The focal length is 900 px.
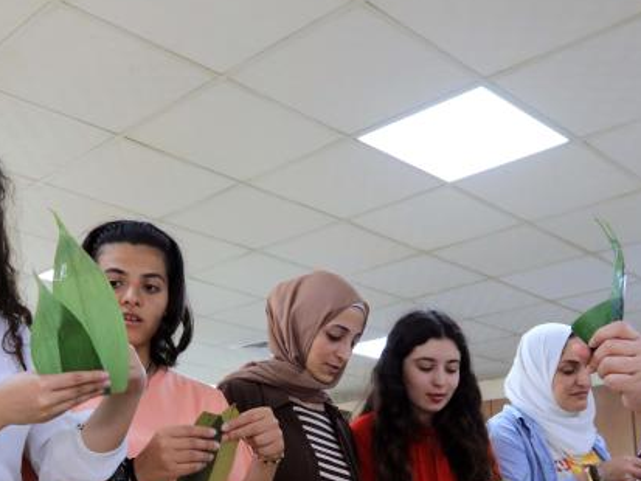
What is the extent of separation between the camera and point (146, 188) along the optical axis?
489 cm

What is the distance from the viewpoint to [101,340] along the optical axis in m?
1.00

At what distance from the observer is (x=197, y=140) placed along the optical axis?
14.4 feet

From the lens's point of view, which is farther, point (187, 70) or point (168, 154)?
point (168, 154)

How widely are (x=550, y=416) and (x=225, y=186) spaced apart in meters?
2.50

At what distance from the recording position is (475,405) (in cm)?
259

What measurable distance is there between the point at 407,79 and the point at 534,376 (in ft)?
5.03

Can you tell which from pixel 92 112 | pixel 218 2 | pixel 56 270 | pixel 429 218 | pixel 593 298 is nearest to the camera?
pixel 56 270

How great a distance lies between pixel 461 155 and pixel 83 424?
371 cm

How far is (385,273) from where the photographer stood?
6605 millimetres

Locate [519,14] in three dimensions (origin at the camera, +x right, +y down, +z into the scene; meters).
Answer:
(0.71, -0.82, 3.61)

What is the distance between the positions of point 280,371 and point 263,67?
1.82 m

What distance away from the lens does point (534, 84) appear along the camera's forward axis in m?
4.15

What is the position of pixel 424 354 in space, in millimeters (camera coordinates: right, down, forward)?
(280, 321, 2565)

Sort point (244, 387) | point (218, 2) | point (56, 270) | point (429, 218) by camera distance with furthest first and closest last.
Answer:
point (429, 218) > point (218, 2) > point (244, 387) > point (56, 270)

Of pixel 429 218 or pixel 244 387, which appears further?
pixel 429 218

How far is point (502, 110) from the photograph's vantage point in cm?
438

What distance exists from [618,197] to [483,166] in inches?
38.1

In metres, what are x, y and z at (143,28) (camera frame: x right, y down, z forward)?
(-0.68, -0.80, 3.45)

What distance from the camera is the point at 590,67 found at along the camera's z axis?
13.3 ft

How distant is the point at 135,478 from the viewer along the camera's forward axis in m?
1.41

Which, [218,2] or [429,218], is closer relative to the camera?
[218,2]

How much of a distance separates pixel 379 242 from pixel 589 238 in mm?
1327
